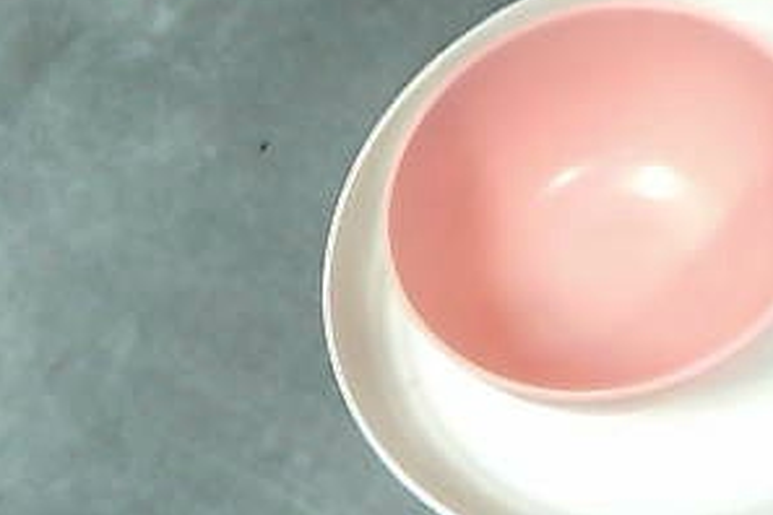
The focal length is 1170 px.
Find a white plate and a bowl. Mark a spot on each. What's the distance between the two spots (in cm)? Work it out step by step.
White plate: at (753, 466), depth ~ 33.2 cm
Bowl: at (607, 209), depth ~ 38.0 cm
Gap in the image plane ~ 8.7 cm
Depth gap = 38.0 - 33.2 = 4.8 cm
Distance = sqrt(gap in the image plane**2 + depth gap**2) = sqrt(8.7**2 + 4.8**2) = 9.9 cm
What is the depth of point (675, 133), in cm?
36.2
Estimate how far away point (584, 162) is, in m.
0.377
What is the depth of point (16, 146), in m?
0.463
